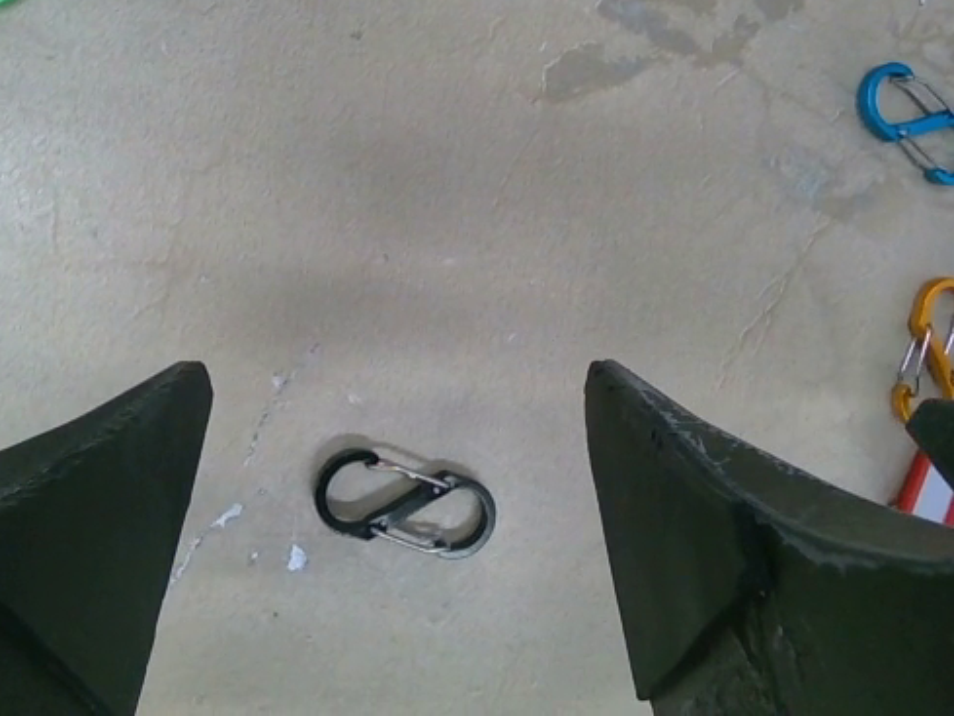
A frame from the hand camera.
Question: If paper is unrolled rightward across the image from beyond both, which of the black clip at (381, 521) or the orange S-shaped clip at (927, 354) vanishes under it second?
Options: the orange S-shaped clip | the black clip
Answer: the orange S-shaped clip

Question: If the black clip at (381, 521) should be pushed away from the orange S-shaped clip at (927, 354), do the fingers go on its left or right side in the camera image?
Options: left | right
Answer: right

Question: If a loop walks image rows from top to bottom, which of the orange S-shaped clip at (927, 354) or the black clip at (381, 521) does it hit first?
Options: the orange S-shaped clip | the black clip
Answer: the orange S-shaped clip

